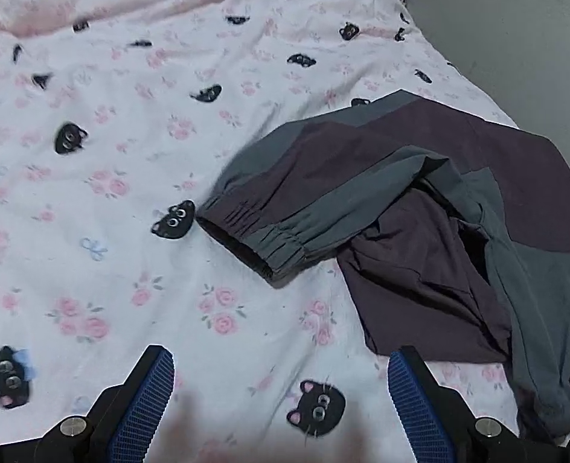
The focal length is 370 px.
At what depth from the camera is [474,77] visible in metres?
1.299

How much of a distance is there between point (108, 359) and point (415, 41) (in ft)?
2.141

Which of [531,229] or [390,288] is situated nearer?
[390,288]

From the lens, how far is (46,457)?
5.7 centimetres

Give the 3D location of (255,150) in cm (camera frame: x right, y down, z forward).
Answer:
(-2.1, -5.9, 26.1)

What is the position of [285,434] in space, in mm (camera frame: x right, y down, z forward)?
(1, 98, 160)

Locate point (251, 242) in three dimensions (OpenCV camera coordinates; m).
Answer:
(-0.019, 0.006, 0.209)

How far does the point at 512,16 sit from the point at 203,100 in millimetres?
1362

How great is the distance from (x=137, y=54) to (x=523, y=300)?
432 mm

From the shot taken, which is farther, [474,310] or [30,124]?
[30,124]

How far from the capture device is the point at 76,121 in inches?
10.77

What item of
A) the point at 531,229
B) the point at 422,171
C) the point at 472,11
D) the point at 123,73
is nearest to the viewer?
the point at 422,171

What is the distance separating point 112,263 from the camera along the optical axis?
0.657ft

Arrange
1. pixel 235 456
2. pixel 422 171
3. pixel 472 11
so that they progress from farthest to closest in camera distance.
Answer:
1. pixel 472 11
2. pixel 422 171
3. pixel 235 456

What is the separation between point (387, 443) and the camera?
0.166 meters

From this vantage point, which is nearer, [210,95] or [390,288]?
[390,288]

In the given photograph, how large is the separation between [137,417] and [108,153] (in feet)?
0.746

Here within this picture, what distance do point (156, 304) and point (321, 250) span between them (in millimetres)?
98

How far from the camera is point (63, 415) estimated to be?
0.140 metres

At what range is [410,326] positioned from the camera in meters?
0.213

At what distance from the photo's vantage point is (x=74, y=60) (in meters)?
0.338

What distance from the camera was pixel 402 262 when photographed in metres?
0.222

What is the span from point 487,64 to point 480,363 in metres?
1.431
